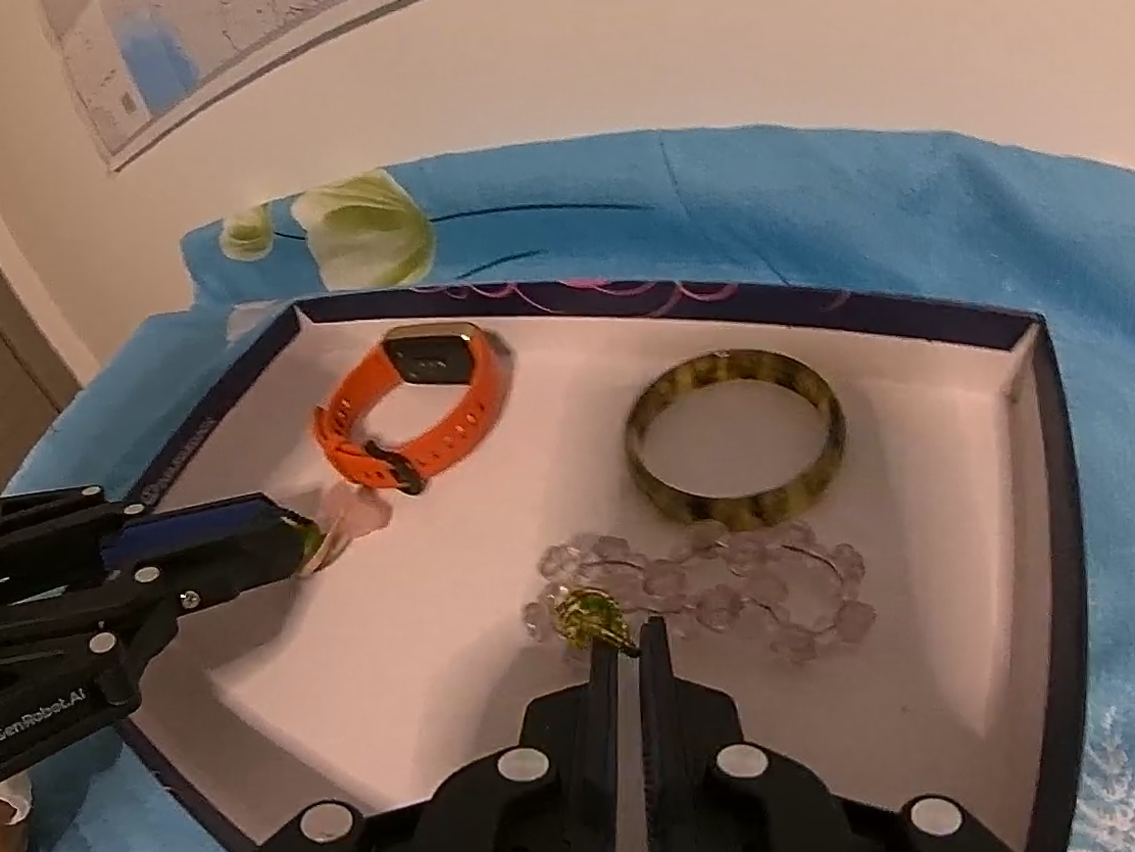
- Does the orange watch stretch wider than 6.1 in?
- no
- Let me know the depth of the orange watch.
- 8.3 in
